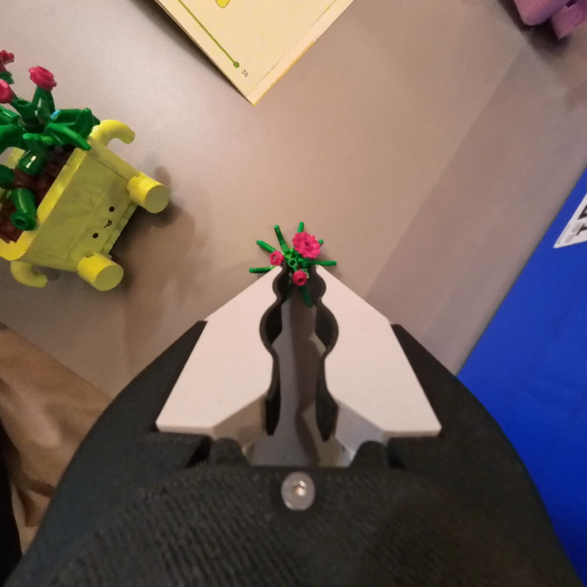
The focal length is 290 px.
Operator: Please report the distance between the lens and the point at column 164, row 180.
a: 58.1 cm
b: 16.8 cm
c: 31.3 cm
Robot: b
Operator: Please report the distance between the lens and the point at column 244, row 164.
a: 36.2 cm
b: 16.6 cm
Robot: b
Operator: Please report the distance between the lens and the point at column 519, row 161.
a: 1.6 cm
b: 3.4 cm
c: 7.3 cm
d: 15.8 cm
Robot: d
